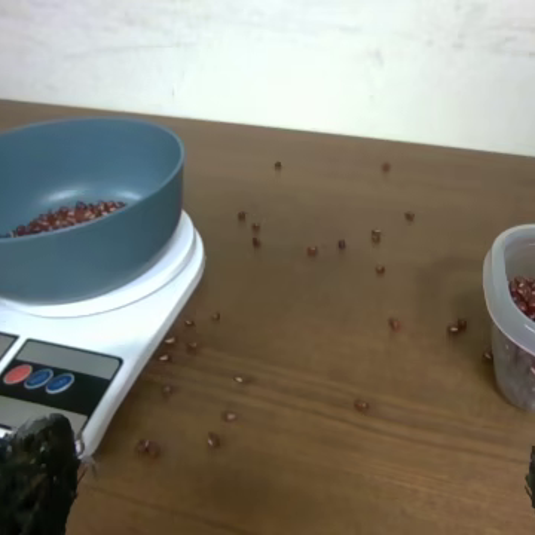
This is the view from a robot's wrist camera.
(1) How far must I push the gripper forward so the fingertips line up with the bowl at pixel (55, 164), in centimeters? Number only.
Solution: 30.4
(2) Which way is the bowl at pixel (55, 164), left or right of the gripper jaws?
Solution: left
